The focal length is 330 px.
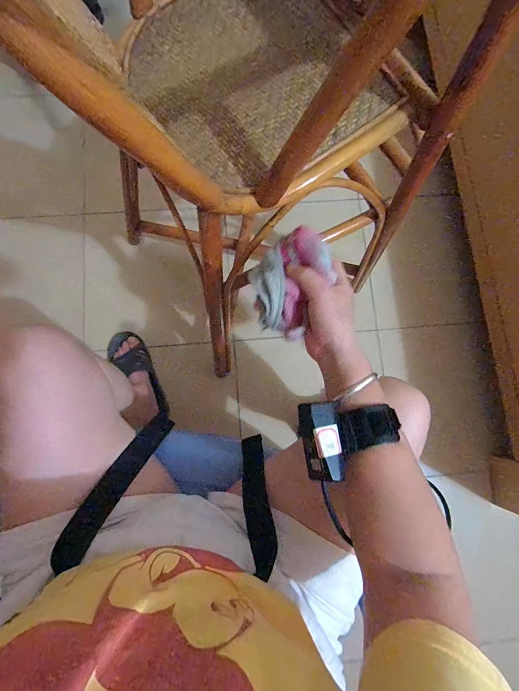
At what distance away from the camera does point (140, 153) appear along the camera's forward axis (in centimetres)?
22.8

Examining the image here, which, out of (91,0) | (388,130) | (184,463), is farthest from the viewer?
(91,0)

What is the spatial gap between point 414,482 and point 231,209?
0.330 meters

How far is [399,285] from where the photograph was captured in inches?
40.92

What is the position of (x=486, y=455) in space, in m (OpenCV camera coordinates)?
(0.564, 0.273, 0.816)

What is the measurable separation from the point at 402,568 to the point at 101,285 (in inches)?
34.63

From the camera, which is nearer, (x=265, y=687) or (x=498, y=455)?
(x=265, y=687)

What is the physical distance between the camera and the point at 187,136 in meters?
0.364

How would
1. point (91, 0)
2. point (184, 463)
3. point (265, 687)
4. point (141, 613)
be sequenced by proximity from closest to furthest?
point (265, 687) → point (141, 613) → point (184, 463) → point (91, 0)

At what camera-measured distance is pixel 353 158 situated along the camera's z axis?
37.1cm

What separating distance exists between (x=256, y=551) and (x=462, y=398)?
776 mm

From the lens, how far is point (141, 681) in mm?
186

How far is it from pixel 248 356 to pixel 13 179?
1040 millimetres

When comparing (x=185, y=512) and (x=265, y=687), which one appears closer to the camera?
(x=265, y=687)

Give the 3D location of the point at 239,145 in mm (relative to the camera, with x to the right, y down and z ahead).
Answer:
(-22, -219, 358)

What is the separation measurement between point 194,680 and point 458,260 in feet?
3.329

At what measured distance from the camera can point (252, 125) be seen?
359 millimetres

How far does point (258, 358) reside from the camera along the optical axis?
2.701ft

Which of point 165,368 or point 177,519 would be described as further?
point 165,368

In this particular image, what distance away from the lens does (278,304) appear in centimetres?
35.6

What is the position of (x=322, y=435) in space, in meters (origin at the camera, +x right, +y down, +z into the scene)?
(0.056, 0.079, 0.289)

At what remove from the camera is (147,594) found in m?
0.237

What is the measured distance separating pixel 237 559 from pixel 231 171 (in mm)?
419
